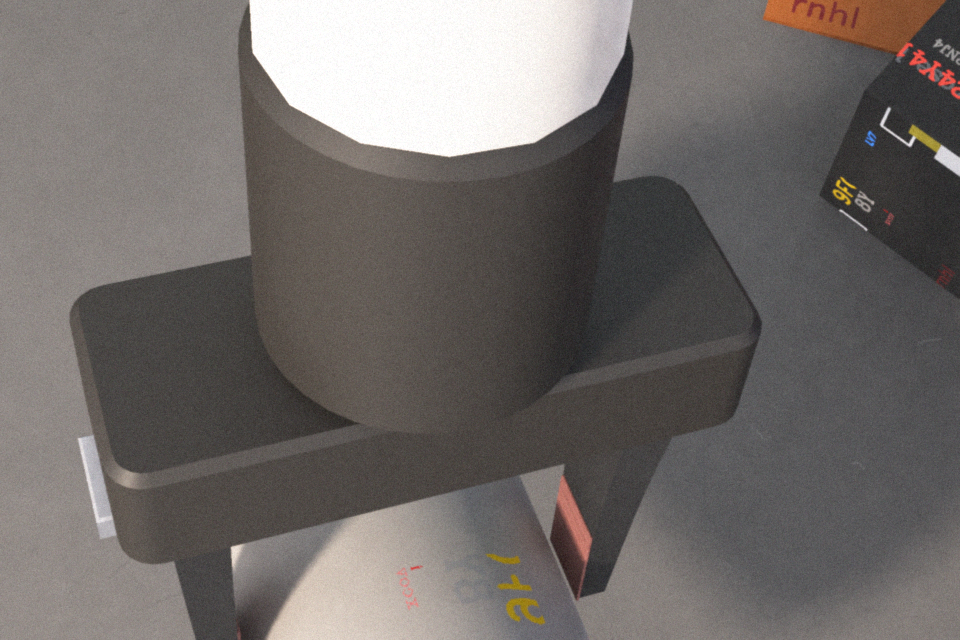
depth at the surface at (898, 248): 52.3cm.
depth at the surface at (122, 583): 48.9cm.
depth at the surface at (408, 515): 32.9cm.
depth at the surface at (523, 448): 27.2cm.
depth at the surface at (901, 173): 48.8cm.
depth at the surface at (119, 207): 53.7cm.
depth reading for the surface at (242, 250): 53.1cm.
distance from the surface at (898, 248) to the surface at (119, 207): 26.2cm.
